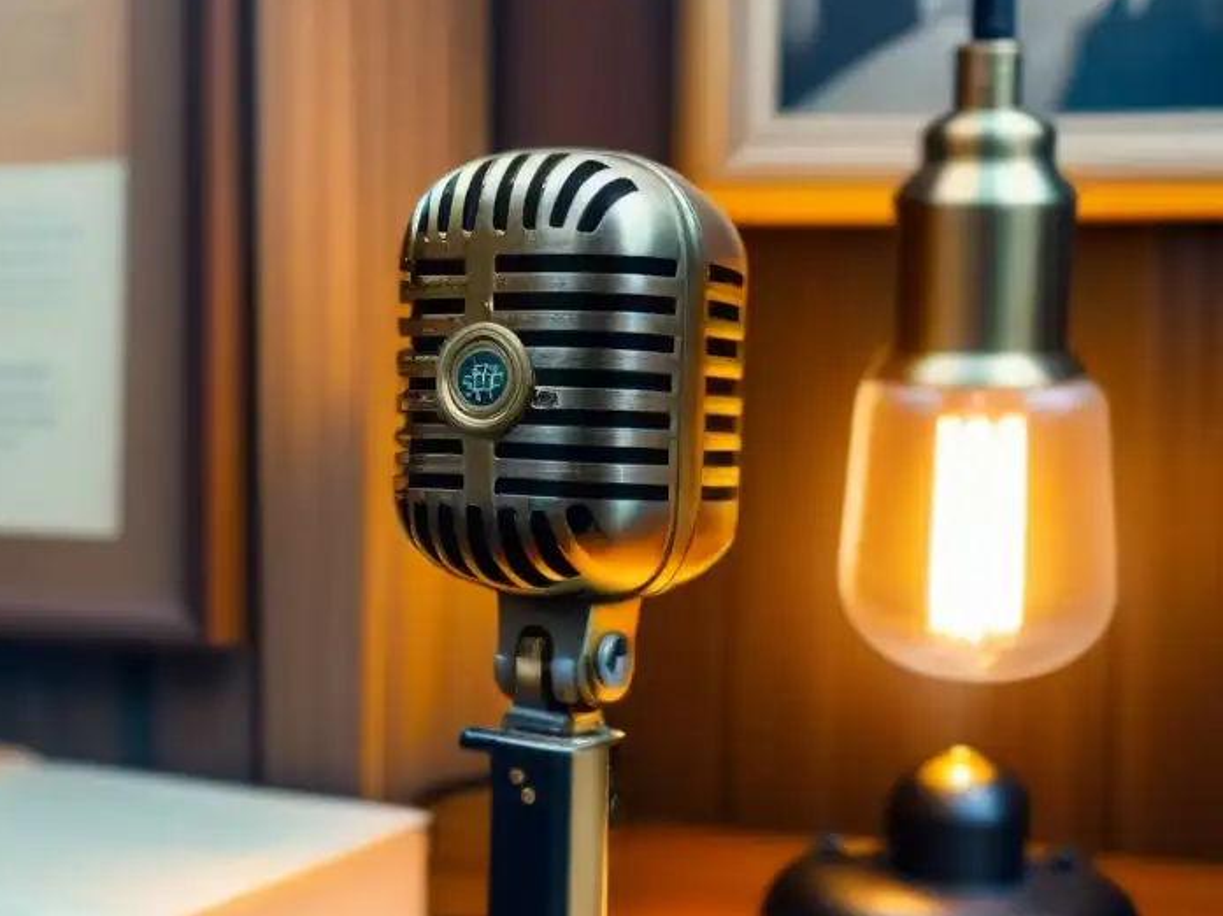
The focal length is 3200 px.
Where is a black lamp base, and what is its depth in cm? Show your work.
Pixel: (955, 890)
Edges: (783, 873), (1136, 911)
Apparent size = √((1136 - 783)² + (911 - 873)²) = 355 px
Actual size ≈ 12.6 cm
Distance from the camera = focal length × actual size / apparent size = 3200 × 12.6 / 355 = 113.6 cm
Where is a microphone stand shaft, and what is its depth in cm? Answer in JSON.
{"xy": [544, 885], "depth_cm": 87.4}
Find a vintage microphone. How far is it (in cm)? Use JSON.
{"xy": [569, 557], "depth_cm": 83.5}
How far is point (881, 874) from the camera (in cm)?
115.0
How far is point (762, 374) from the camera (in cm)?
132.0
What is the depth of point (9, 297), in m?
1.255
